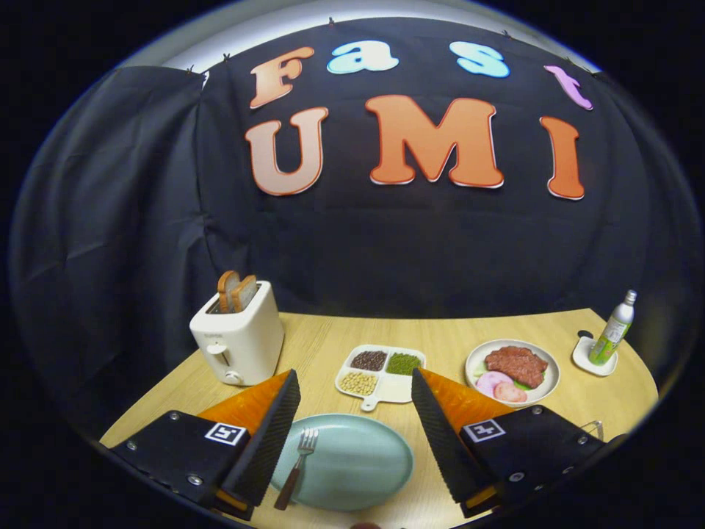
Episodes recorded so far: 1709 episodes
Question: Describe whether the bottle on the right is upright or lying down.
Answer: Upright, tilted in view.

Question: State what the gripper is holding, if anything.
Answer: The gripper is open and isn't holding anything.

Question: Find the distance between the white plate @ (513, 371) and the camera. Give it in millimetres.
Answer: ~333 mm

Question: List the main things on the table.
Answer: On the table are a toaster with bread, a divided dish of beans, a blue-green plate with a fork, a plate of meat, and a bottle on a small white dish.

Question: how far apart the white toaster @ (239, 339) and the white plate @ (513, 371)
Give it in millimetres.
Answer: ~494 mm

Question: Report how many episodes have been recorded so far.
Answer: So far, 1709 episodes have been recorded.

